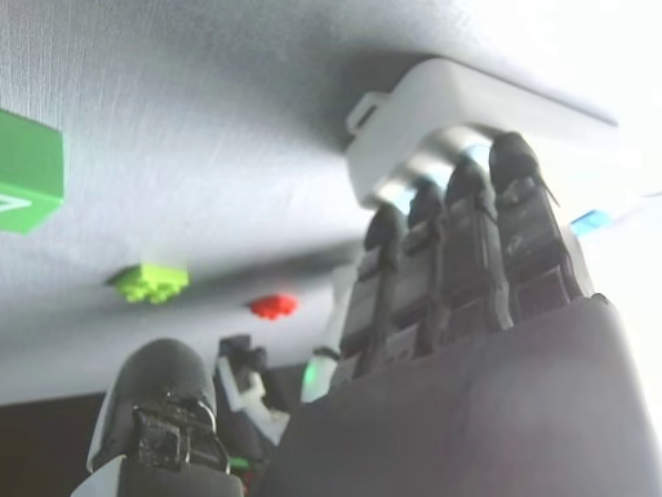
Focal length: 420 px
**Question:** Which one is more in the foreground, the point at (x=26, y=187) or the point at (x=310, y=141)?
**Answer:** The point at (x=26, y=187).

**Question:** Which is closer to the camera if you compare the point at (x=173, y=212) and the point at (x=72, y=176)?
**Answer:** The point at (x=72, y=176).

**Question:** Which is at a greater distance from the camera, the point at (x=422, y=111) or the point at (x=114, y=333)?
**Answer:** The point at (x=114, y=333).

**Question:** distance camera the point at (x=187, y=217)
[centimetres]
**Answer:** ~22.6 cm.

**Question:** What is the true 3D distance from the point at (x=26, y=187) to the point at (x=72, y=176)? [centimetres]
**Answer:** ~4.7 cm.

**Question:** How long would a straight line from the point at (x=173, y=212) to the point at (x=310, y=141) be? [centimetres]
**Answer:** ~8.1 cm.

